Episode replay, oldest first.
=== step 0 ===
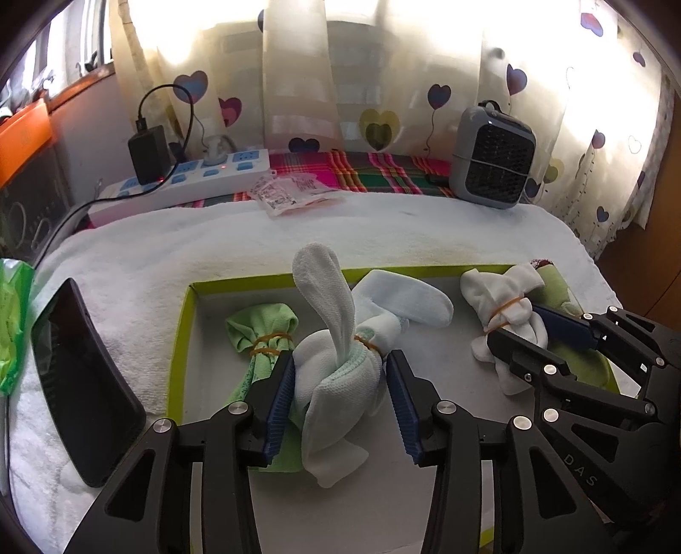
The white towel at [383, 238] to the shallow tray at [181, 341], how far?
The distance of the white towel at [383, 238] from the shallow tray at [181, 341] is about 6.8 inches.
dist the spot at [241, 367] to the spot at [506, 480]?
The distance of the spot at [241, 367] from the spot at [506, 480] is about 5.2 inches.
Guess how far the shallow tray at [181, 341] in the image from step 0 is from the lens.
Looking through the camera, the shallow tray at [181, 341] in the image from step 0 is about 4.2 inches away.
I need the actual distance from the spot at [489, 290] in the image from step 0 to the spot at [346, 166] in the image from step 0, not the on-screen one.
The distance from the spot at [489, 290] in the image from step 0 to the spot at [346, 166] in the image from step 0 is 10.9 inches.
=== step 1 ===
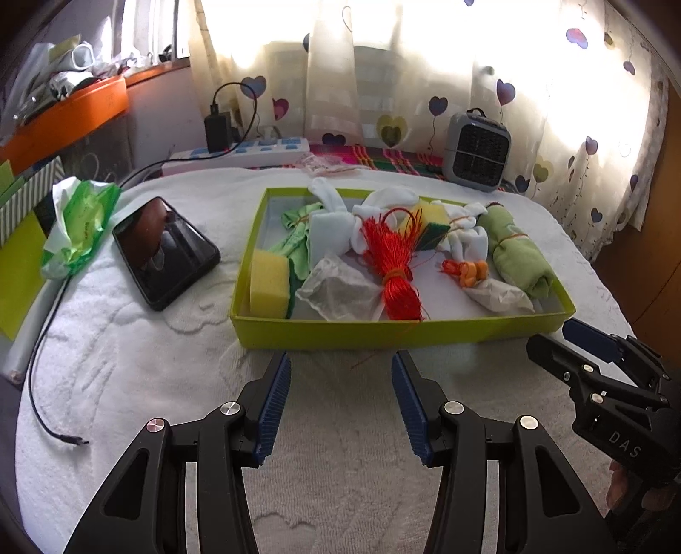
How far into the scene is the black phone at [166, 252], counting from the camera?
Along the camera's viewing axis, the black phone at [166, 252] is 7.7 inches out.
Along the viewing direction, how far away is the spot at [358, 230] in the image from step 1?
The distance between the lens and the spot at [358, 230] in the image from step 1 is 7.9 inches.
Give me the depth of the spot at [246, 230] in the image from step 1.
Measured from the camera, the spot at [246, 230] in the image from step 1 is 9.1 inches away.
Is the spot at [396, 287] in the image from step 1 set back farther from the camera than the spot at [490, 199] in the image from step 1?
nope
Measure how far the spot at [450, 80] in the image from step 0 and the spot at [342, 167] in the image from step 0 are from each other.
The spot at [342, 167] in the image from step 0 lies at a distance from the spot at [450, 80] in the image from step 0 of about 8.7 inches.
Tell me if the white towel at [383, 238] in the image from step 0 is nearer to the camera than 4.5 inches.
nope
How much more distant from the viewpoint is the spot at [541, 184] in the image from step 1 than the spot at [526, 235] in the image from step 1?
The depth gap between the spot at [526, 235] in the image from step 1 and the farther spot at [541, 184] in the image from step 1 is 11.7 inches.
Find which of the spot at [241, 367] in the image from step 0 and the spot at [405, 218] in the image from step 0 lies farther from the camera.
Looking at the spot at [241, 367] in the image from step 0 and the spot at [405, 218] in the image from step 0, the one further back is the spot at [405, 218] in the image from step 0.
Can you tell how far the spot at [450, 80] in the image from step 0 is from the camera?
Relative to the camera, the spot at [450, 80] in the image from step 0 sits at a depth of 10.6 inches.
